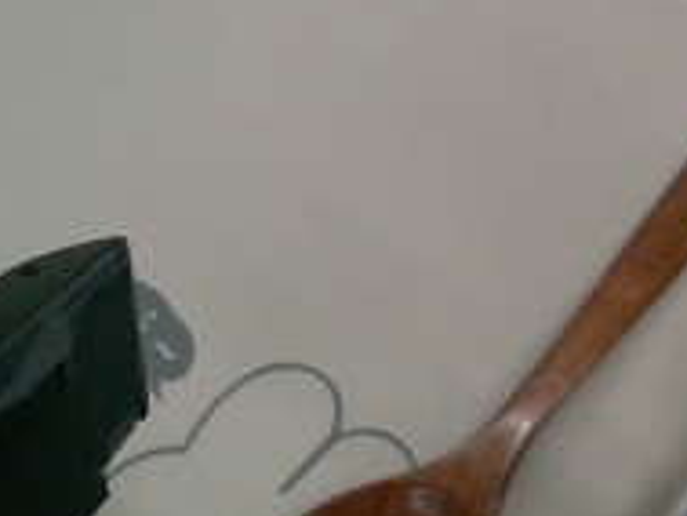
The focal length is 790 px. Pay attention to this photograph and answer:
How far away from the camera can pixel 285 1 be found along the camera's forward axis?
0.760 feet

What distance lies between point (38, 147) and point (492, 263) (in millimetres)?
123

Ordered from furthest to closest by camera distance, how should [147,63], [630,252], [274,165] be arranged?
[147,63], [274,165], [630,252]

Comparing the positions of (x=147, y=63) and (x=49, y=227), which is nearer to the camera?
(x=49, y=227)

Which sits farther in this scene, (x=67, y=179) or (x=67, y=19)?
(x=67, y=19)

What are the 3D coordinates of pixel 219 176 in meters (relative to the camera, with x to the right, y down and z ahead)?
(-0.030, -0.021, 0.207)

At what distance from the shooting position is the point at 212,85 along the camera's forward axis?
0.724 ft

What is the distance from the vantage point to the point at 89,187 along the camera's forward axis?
210 mm

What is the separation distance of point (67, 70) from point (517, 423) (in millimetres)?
157

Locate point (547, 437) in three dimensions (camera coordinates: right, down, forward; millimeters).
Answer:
(43, 38, 165)

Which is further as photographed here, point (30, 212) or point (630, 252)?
point (30, 212)

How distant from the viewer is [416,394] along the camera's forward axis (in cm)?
17.3

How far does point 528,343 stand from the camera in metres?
0.17

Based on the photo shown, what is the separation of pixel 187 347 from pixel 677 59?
148mm

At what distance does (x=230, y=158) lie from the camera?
20.9 cm

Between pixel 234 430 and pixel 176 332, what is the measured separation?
0.092 ft

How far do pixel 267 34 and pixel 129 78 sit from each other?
39 millimetres

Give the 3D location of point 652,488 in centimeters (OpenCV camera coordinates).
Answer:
(6.3, 4.7, 15.6)

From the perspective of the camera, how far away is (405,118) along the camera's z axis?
208 mm

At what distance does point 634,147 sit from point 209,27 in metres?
0.12

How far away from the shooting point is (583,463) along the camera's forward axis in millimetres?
161

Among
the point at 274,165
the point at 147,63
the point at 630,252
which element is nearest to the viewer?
the point at 630,252

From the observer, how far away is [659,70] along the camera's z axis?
204 millimetres
